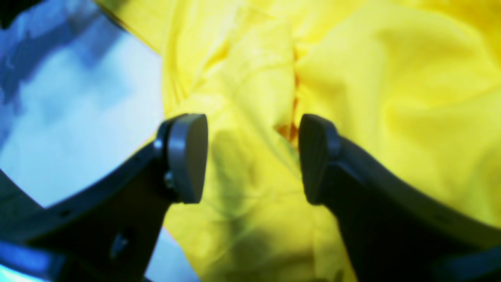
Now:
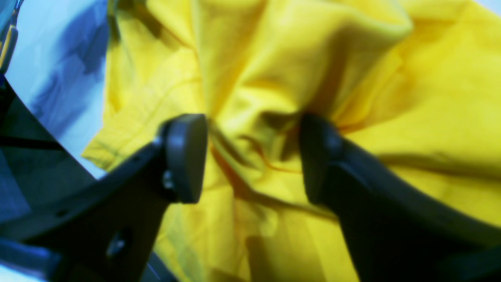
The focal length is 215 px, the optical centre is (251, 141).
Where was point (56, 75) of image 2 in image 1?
out of view
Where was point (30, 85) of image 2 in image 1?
out of view
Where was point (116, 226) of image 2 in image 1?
on the gripper
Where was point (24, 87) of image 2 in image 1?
out of view
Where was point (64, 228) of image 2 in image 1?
on the gripper
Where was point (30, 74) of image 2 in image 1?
out of view
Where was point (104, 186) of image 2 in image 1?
on the gripper
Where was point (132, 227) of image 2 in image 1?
on the gripper
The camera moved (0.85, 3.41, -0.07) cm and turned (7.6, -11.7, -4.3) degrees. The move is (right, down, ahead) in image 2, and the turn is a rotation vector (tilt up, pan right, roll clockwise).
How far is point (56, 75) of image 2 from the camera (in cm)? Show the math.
Same point in image 1: out of view, so can't triangulate
Depth ≈ 26.7 cm
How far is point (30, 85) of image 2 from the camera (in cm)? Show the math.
Same point in image 1: out of view, so can't triangulate
Depth ≈ 28.5 cm
